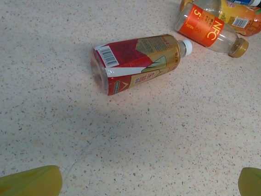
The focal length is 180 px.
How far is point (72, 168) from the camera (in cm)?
23.5
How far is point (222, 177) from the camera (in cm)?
28.2
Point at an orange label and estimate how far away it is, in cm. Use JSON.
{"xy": [209, 28], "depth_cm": 35.4}
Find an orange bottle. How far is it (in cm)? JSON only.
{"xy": [243, 15], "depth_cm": 40.2}
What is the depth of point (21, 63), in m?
0.280
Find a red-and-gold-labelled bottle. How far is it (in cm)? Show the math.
Location: (138, 62)
Endpoints: (138, 38), (147, 80)
Size in the image = sqrt((147 - 138)^2 + (80 - 38)^2) = 43 px
Real size: about 6.6 cm
Distance = focal length * real size / size in the image = 180 * 6.6 / 43 = 27.6 cm
